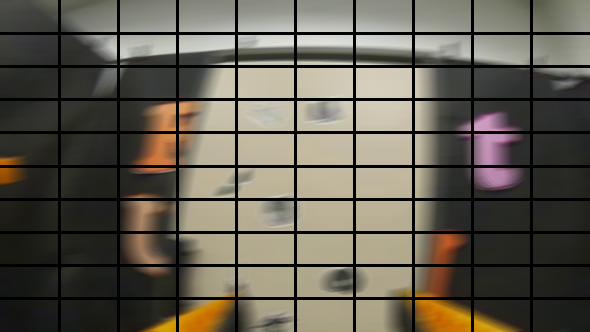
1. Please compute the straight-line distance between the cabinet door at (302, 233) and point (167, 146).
85.7 cm
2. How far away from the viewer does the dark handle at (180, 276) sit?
40.1 cm
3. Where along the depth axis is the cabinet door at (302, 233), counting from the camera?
40.5 cm
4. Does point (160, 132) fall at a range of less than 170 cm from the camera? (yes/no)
yes
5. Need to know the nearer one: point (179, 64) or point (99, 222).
point (99, 222)
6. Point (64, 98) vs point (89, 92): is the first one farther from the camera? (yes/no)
no
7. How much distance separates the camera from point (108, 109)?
122.7 cm
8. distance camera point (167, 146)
108.1 cm
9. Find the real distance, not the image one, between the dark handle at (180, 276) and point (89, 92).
133.1 cm
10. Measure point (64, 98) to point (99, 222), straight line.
65.5 cm
